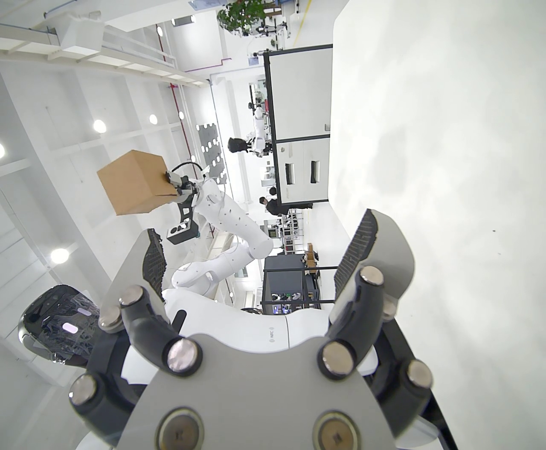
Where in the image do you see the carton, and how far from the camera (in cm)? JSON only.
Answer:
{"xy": [132, 183], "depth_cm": 31.9}

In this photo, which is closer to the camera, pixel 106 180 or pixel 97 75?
pixel 106 180

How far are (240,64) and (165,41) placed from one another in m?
2.121

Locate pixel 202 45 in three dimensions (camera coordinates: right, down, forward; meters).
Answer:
(-1.741, -5.014, 5.612)

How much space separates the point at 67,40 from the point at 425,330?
4.306 meters

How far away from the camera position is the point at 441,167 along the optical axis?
235mm

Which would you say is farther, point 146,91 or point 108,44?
point 146,91

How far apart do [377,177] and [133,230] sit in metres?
5.120

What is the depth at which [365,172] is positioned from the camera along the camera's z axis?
1.526 feet

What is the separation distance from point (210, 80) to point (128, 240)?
5.273 meters

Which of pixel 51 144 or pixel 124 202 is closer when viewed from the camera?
pixel 124 202

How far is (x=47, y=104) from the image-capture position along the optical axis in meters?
2.838

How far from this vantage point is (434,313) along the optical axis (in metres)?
0.258

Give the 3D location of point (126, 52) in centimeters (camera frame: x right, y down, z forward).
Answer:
(-290.3, -357.3, 409.1)

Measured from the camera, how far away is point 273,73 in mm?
850

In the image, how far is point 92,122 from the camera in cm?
362.1

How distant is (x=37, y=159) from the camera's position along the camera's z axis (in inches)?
103.07

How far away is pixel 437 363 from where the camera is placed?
0.819ft
